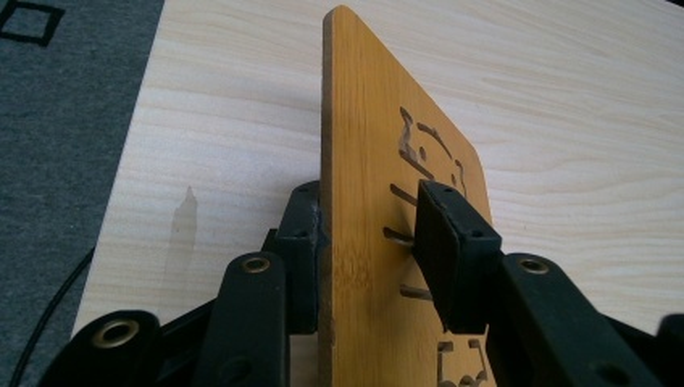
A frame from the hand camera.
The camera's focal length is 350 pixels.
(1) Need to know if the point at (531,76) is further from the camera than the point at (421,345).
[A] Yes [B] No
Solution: A
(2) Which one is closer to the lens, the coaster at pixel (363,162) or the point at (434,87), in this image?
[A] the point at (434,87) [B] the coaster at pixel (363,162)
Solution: B
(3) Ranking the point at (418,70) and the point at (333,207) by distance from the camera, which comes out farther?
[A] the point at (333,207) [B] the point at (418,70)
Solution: B
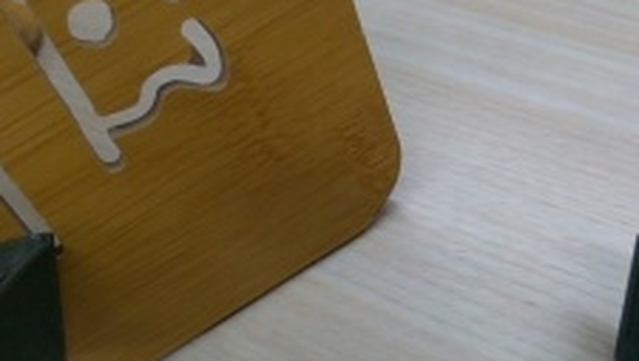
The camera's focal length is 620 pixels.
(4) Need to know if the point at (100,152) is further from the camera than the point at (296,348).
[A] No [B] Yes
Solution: A
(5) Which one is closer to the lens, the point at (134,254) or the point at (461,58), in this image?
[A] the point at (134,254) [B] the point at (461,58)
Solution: A
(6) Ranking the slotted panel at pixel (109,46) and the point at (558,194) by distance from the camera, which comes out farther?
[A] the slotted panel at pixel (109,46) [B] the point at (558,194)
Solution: B
